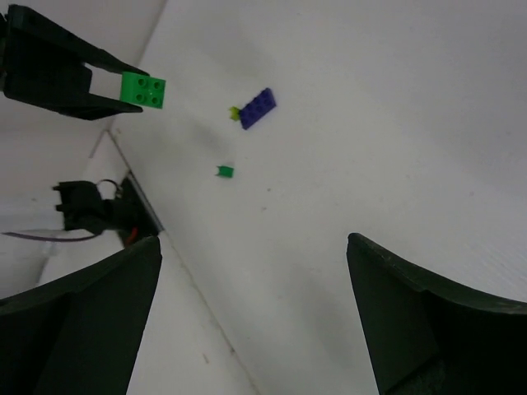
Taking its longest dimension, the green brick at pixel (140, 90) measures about 1.8 in.
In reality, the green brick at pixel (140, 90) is 1.2 in wide.
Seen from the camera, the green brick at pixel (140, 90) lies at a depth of 13.7 in.
